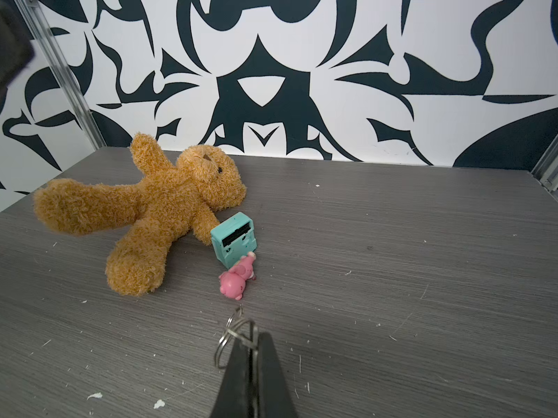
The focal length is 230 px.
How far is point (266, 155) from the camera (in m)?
0.666
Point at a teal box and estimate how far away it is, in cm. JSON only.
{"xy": [234, 241], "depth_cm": 34.7}
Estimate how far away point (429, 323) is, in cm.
27.6
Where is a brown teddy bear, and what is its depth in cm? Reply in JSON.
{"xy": [168, 205], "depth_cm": 38.4}
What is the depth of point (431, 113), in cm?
49.3
